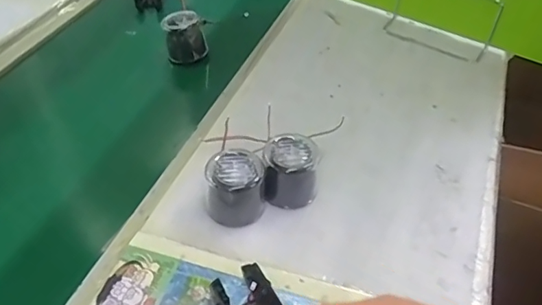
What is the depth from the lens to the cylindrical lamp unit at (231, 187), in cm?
48.6
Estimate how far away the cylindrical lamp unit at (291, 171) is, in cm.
51.2
